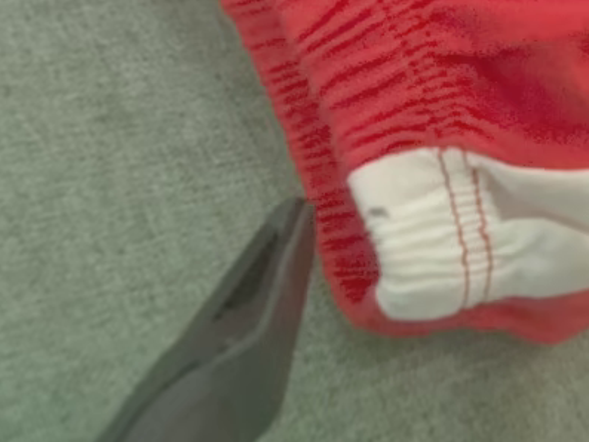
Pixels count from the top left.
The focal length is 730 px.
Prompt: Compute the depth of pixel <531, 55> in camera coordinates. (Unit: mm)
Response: Depth: 105 mm.

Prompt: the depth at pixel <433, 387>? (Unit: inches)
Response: Its depth is about 4.4 in.

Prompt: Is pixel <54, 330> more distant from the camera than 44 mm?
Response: yes

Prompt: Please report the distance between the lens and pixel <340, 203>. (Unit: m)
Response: About 0.119 m from the camera.

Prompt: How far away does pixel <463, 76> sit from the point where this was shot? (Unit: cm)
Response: Looks like 10.8 cm.

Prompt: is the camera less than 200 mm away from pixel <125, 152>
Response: yes

